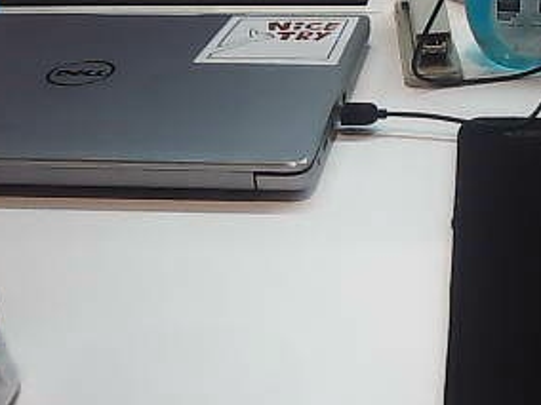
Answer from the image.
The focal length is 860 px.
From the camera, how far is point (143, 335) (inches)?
14.0 in
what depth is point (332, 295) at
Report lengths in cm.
36.4 cm
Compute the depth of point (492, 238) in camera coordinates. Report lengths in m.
0.381 m
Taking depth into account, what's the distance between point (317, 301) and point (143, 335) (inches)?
2.8 in
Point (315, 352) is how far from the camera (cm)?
33.4 cm
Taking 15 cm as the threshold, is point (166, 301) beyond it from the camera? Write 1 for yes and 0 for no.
1
